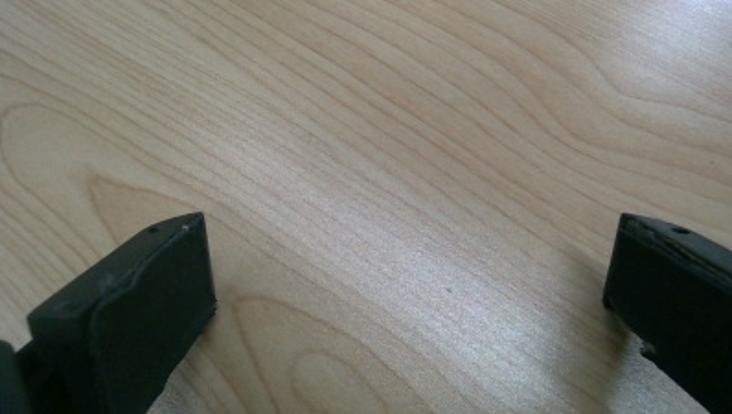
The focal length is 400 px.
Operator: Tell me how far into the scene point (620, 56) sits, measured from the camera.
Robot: 13.0 centimeters
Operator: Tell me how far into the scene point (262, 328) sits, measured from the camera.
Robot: 9.4 centimeters
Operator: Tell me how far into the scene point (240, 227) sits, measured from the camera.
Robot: 10.5 centimeters
